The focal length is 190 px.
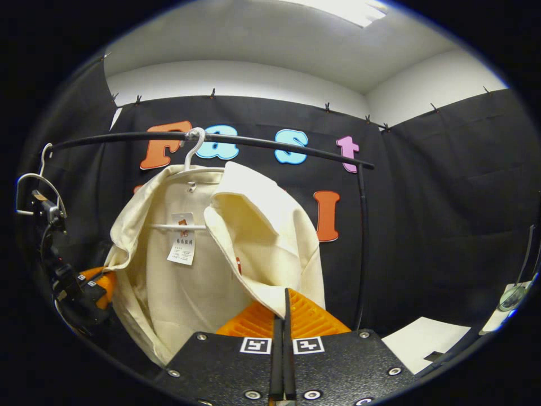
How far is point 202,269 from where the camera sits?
0.26m

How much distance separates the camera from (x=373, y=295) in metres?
0.94

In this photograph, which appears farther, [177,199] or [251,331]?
[177,199]

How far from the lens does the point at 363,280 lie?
398mm

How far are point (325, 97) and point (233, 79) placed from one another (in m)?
1.15

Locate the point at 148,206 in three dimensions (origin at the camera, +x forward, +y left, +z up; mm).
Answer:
(271, 221, -6)

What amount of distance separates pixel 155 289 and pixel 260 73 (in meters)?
2.36

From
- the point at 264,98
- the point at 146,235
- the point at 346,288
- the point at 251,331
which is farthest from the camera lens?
the point at 264,98

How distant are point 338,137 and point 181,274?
4.313 ft

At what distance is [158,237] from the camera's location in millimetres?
280

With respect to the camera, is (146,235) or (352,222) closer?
(146,235)

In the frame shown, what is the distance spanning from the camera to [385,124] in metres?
1.35

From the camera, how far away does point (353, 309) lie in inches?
34.93

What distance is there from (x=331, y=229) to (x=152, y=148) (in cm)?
118.5

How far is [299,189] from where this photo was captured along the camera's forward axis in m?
1.01

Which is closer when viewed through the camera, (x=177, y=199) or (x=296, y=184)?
(x=177, y=199)

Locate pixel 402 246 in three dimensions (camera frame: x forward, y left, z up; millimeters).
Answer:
(994, -940, -351)

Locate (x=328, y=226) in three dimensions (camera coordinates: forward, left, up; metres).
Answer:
(1.010, -0.343, -0.156)

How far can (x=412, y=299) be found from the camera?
758mm

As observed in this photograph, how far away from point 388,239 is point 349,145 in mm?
831

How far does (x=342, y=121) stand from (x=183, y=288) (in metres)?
1.53

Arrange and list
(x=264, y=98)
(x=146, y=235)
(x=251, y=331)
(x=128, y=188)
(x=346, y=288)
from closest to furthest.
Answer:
(x=251, y=331) → (x=146, y=235) → (x=128, y=188) → (x=346, y=288) → (x=264, y=98)

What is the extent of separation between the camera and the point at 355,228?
3.379 ft
